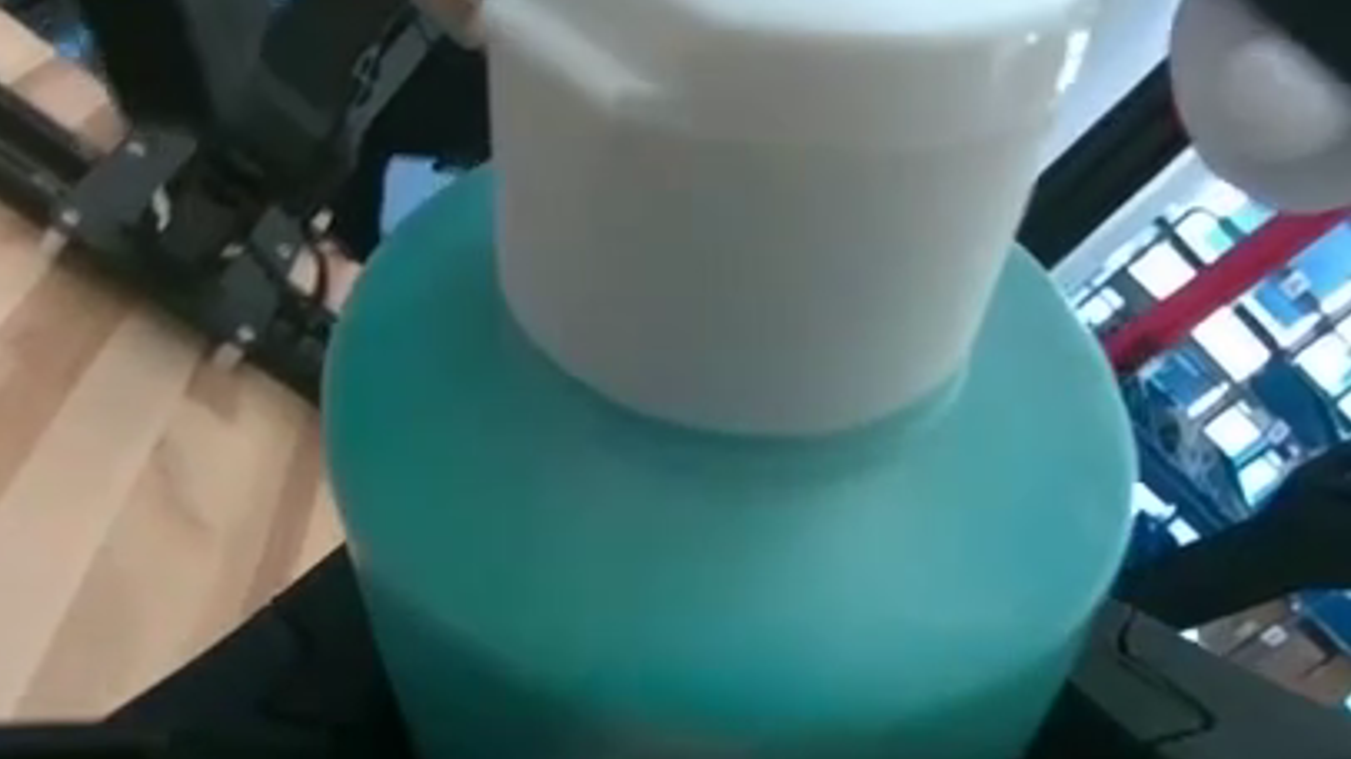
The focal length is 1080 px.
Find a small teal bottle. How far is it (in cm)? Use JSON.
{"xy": [730, 447], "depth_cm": 5.6}
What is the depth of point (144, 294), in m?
0.591
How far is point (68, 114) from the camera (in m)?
0.662
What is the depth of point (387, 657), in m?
0.064
